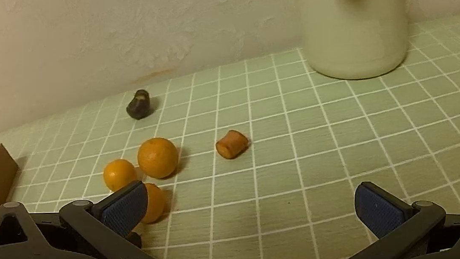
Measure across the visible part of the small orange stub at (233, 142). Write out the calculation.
Real size: about 2.8 cm
Endpoints: (220, 155), (243, 134)
Size in the image = sqrt((243 - 220)^2 + (155 - 134)^2) = 31 px
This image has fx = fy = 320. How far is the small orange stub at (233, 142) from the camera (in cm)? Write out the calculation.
Depth = focal length * real size / size in the image = 320 * 2.8 / 31 = 28.9 cm
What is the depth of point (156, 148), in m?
0.284
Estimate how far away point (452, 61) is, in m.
0.332
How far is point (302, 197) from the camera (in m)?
0.242
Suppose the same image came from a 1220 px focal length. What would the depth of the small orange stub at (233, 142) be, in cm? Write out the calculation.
Depth = focal length * real size / size in the image = 1220 * 2.8 / 31 = 110.2 cm
